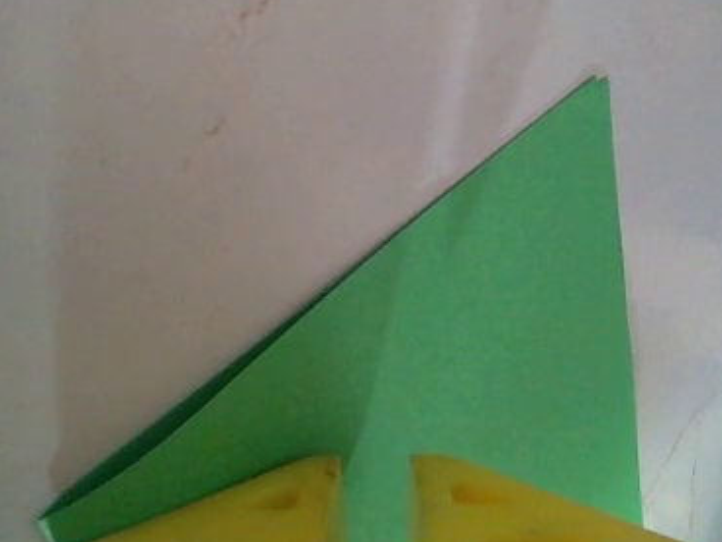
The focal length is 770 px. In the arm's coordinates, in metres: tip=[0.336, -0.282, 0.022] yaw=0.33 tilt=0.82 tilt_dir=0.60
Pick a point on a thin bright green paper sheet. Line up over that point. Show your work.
Thin bright green paper sheet: at (473, 344)
Where the gripper would land: (347, 479)
Offset right in the picture ≈ 0.025 m
Offset up in the picture ≈ 0.011 m
Picture right, in the arm's axes = (cos(yaw), sin(yaw)) = (cos(0.33), sin(0.33)) = (0.946, 0.324)
Picture up, in the arm's axes = (-sin(yaw), cos(yaw)) = (-0.324, 0.946)
Move = offset right × picture right + offset up × picture up = 0.025 × (0.946, 0.324) + 0.011 × (-0.324, 0.946) = (0.020, 0.019) m
Target = tip + move = (0.336, -0.282) + (0.020, 0.019) = (0.356, -0.263) m
Length of the move = √(0.020² + 0.019²) = 0.028 m
Lined up before moving (within 0.02 m)? 0.028 ≥ 0.02, so no
